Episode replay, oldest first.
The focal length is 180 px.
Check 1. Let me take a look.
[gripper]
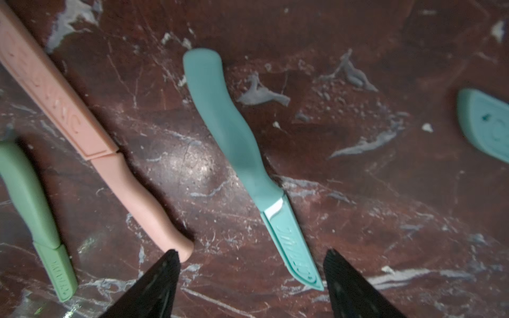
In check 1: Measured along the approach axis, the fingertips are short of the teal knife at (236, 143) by 0.025 metres.
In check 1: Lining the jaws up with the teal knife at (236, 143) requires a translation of 0.008 metres left and 0.051 metres up.
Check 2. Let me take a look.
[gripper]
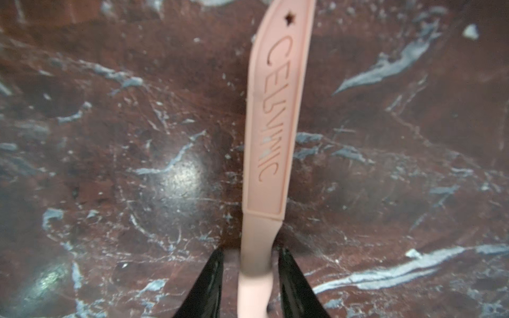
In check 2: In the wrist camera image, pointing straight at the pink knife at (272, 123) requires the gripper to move up.
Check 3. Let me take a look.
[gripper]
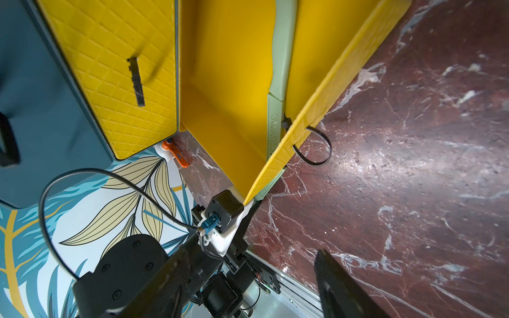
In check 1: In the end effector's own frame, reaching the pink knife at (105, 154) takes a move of 0.086 metres left, 0.042 metres up and 0.031 metres forward.
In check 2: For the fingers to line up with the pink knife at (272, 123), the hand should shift 0.008 metres right.
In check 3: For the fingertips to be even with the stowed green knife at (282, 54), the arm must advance 0.115 metres.
